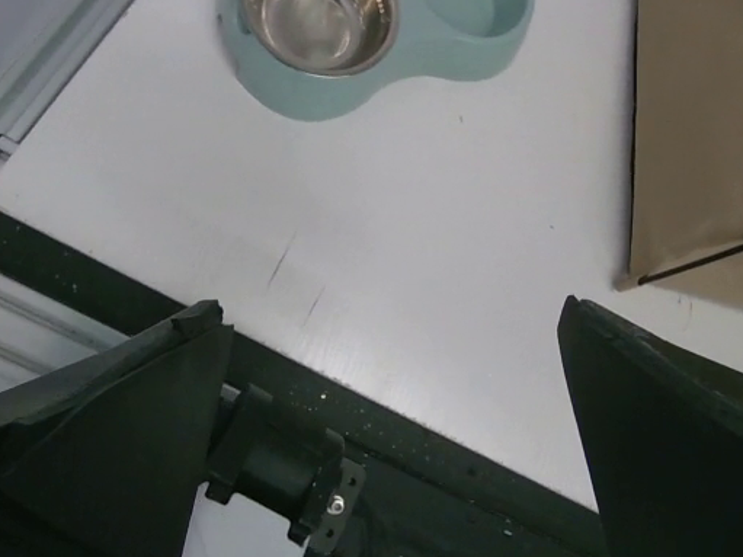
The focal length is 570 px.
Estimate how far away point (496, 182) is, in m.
0.55
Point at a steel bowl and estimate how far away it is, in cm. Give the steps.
Pixel: (319, 6)
Endpoints: (240, 2), (396, 2)
Apparent span = 396 − 240 = 156 px
Real span ≈ 12.9 cm
Depth = focal length × real span / apparent span = 570 × 12.9 / 156 = 47.1 cm
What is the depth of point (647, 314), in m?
0.58
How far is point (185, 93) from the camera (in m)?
0.47
